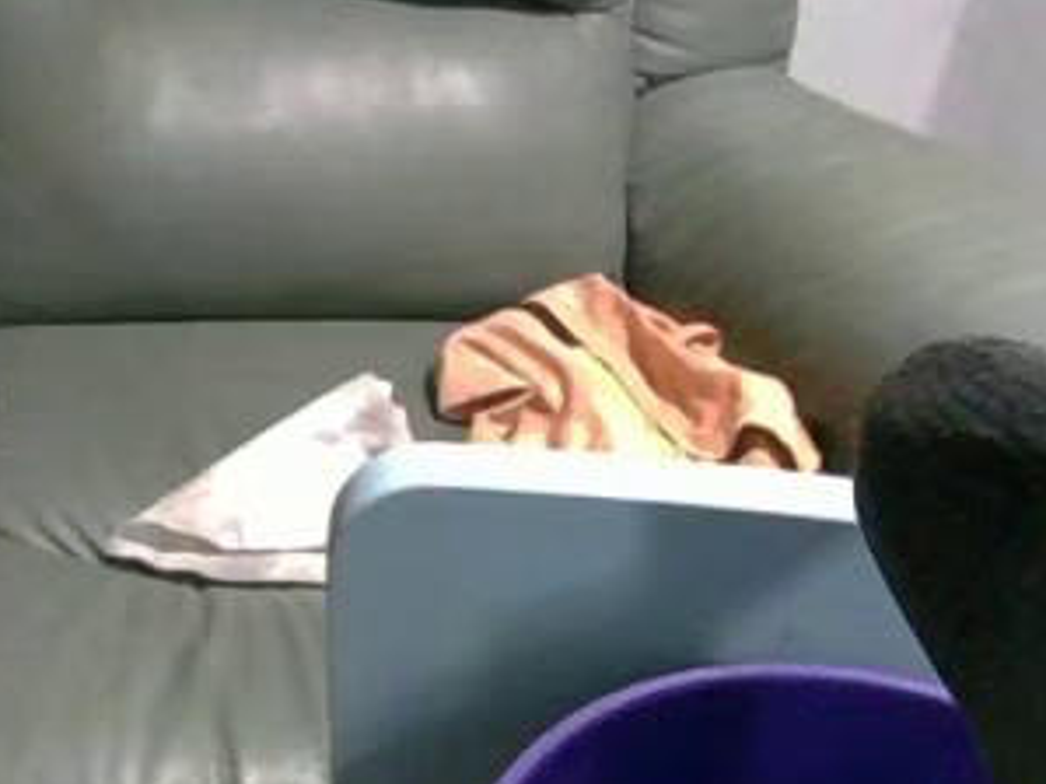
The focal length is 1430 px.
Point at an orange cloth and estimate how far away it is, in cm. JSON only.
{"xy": [575, 369], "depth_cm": 91.0}
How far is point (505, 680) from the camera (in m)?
0.506
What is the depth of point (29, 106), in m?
0.986
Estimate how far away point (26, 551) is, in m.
0.761
